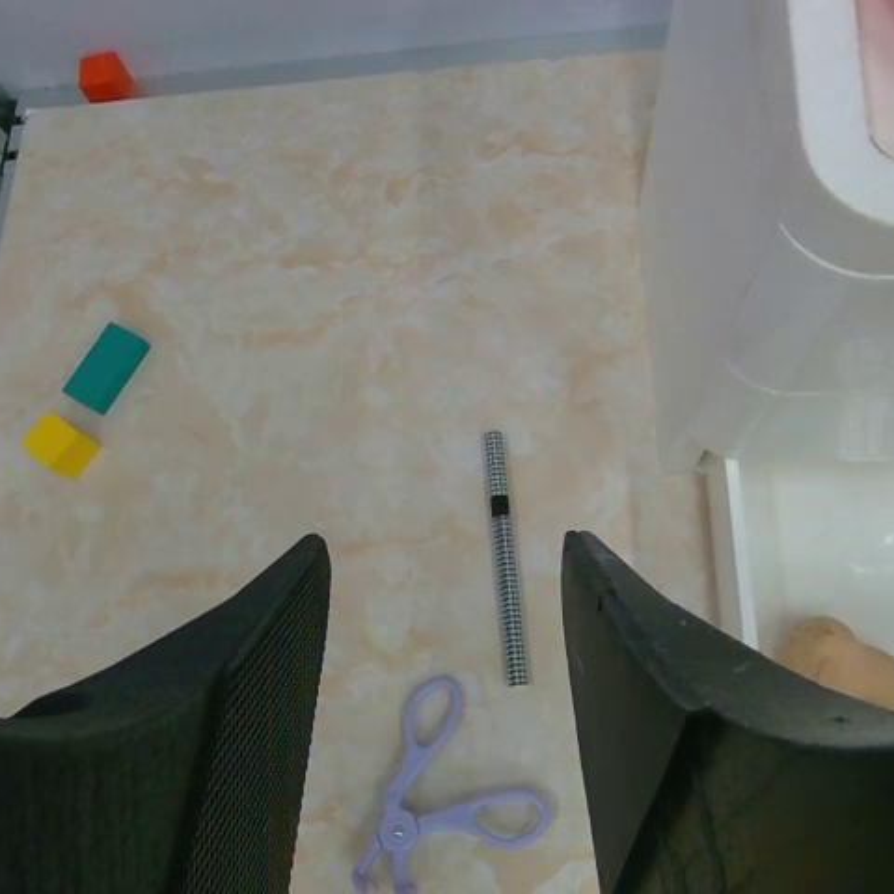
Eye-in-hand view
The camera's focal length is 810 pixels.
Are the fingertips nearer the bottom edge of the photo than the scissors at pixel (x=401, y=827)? No.
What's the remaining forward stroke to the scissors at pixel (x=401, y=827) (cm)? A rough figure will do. 2 cm in the pointing direction.
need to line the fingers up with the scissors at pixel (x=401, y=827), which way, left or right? The scissors at pixel (x=401, y=827)? left.
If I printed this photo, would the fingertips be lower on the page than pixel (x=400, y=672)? No.
